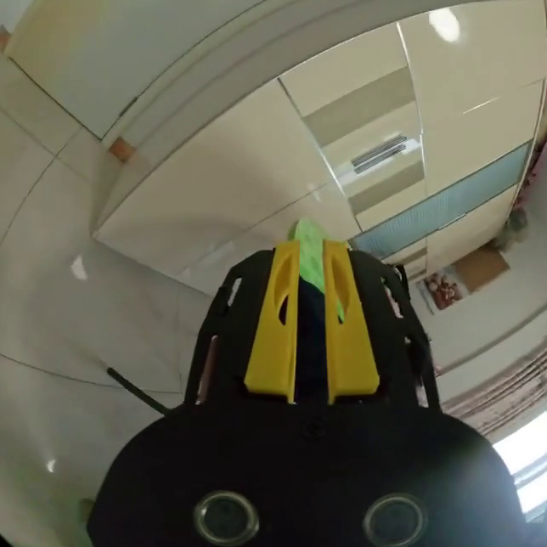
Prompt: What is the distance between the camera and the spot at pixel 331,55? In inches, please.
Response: Looks like 21.5 inches.

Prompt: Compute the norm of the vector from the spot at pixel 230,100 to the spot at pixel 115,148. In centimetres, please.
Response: Looks like 103.1 centimetres.

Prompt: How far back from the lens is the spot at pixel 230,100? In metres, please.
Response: Looks like 0.690 metres.

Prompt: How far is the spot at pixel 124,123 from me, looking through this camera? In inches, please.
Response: Around 43.7 inches.

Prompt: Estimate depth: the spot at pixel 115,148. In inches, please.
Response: About 47.7 inches from the camera.

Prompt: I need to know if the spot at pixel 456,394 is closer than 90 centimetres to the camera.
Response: no

